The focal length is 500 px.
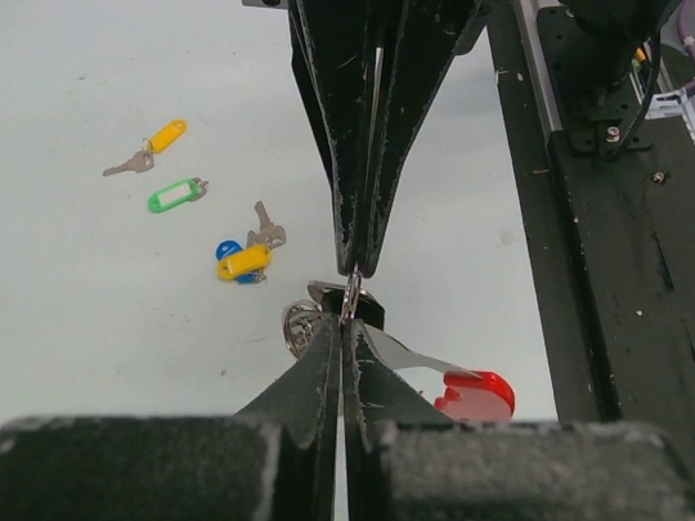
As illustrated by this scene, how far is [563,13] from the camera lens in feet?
1.747

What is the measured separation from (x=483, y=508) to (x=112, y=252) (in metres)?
0.484

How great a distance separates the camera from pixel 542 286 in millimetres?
408

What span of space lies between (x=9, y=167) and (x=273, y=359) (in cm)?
36.9

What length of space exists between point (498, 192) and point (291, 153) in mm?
200

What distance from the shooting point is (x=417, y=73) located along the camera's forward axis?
12.3cm

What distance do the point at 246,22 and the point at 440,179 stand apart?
32.4 centimetres

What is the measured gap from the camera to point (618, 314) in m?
0.382

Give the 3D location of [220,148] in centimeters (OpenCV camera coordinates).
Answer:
(-12.7, -11.2, 50.6)

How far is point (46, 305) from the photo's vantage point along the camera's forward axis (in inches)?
17.33

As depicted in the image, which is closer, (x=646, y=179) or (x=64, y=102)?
(x=646, y=179)

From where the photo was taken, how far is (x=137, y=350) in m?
0.411

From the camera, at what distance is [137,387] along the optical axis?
1.297ft

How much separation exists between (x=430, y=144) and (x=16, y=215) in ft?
1.355

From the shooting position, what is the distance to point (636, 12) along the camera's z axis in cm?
37.9

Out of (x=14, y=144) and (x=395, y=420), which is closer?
(x=395, y=420)

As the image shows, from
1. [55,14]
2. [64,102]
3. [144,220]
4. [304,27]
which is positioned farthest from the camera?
[55,14]

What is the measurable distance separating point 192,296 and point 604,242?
347mm

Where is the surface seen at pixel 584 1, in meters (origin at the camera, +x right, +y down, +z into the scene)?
(0.190, -0.207, 0.401)

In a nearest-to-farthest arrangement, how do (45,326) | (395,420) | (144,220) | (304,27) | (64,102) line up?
(395,420)
(304,27)
(45,326)
(144,220)
(64,102)

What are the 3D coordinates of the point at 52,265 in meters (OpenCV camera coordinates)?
(-0.272, 0.005, 0.460)

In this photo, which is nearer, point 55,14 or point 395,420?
point 395,420

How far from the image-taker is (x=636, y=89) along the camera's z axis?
0.480 m
